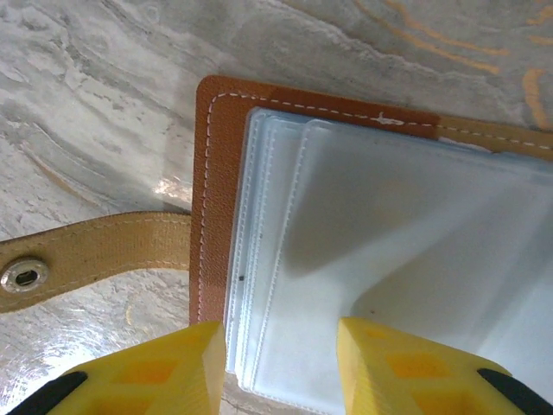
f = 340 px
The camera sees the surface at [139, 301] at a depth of 5 in.
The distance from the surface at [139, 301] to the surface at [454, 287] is 4 in.
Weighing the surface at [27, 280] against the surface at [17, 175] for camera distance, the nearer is the surface at [27, 280].
